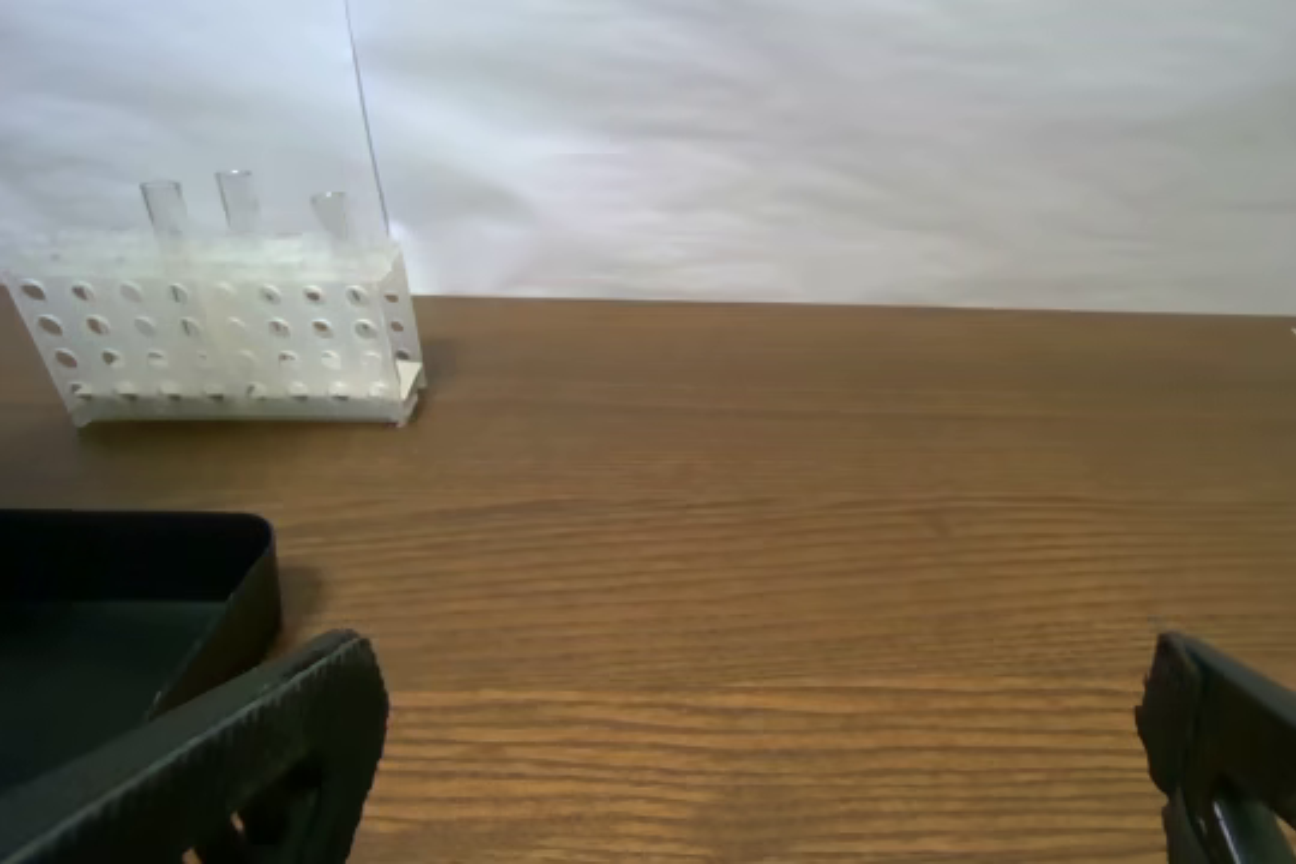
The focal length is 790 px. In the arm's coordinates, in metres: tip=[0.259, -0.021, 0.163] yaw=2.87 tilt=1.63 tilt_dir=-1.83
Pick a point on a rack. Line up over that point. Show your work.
Rack: at (224, 337)
Going straight down, the gripper lands: below the picture
Error right in the picture ≈ -0.308 m
Error up in the picture ≈ 0.299 m
Picture right, in the arm's axes = (cos(yaw), sin(yaw)) = (cos(2.87), sin(2.87)) = (-0.963, 0.268)
Picture up, in the arm's axes = (-sin(yaw), cos(yaw)) = (-0.268, -0.963)
Move = error right * picture right + error up * picture up = -0.308 * (-0.963, 0.268) + 0.299 * (-0.268, -0.963) = (0.216, -0.370) m
Target = tip + move = (0.259, -0.021) + (0.216, -0.370) = (0.475, -0.391) m
Length of the move = sqrt(0.216^2 + (-0.370)^2) = 0.428 m
Lined up before moving (within 0.02 m)? 0.428 >= 0.02, so no
